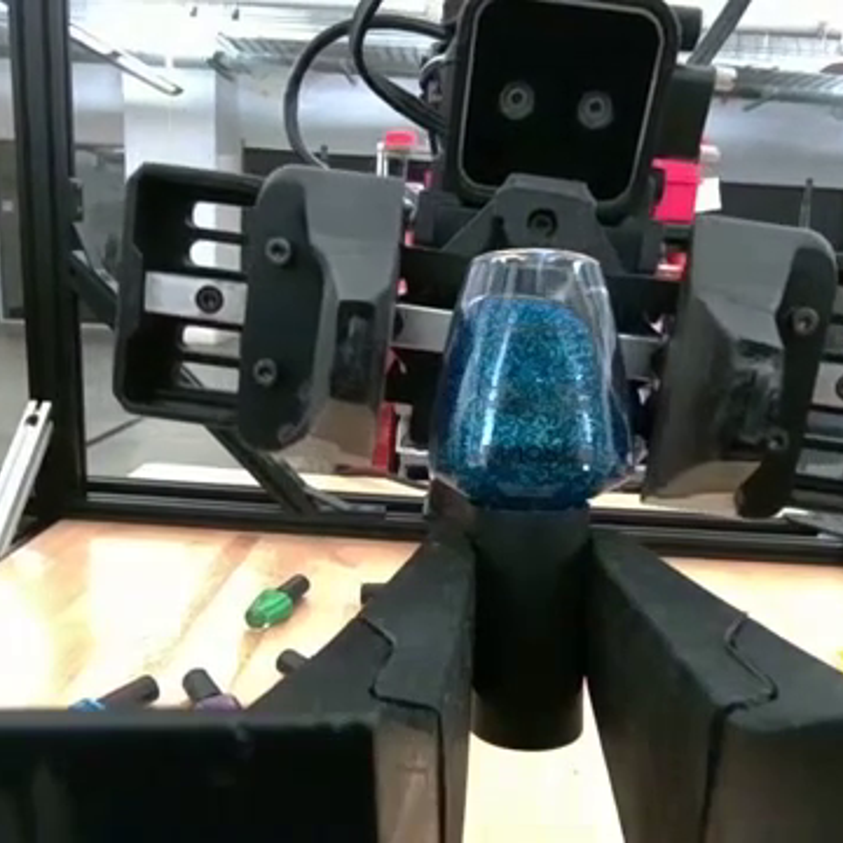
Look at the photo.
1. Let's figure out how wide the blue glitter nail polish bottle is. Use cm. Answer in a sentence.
A gripper closing on the blue glitter nail polish bottle needs an opening of about 2.3 centimetres.
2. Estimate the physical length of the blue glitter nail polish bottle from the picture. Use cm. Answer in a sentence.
Along its longest axis, the blue glitter nail polish bottle measures 3.4 centimetres.
